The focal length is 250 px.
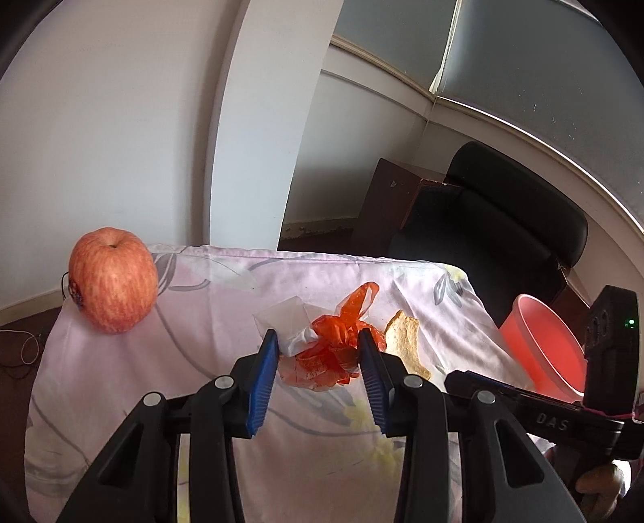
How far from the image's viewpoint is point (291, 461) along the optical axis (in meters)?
0.119

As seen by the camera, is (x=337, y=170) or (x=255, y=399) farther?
(x=337, y=170)

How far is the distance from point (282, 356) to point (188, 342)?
99 millimetres

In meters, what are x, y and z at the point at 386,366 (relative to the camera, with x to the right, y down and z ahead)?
(0.025, 0.040, 0.087)

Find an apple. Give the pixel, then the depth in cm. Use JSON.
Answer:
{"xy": [113, 280], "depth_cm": 12.4}

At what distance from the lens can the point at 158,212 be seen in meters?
0.671

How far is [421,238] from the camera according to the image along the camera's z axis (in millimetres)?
805

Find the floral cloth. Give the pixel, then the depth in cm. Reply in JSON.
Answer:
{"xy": [192, 355], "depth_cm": 16.0}

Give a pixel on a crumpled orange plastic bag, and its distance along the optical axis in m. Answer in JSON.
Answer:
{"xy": [338, 351], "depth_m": 0.114}

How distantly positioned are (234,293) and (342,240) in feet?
3.837

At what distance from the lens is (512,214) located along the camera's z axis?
34.71 inches

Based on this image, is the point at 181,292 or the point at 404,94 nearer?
the point at 181,292

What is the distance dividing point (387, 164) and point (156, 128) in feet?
2.428

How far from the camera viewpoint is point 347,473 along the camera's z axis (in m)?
0.119

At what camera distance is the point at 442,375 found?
207mm

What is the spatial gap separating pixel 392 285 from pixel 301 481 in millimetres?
233

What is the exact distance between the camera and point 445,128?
1.239m

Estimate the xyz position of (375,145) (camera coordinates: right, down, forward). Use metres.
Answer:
(0.293, -0.635, 1.240)

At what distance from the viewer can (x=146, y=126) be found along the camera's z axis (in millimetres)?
490

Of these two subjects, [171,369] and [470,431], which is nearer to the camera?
[470,431]
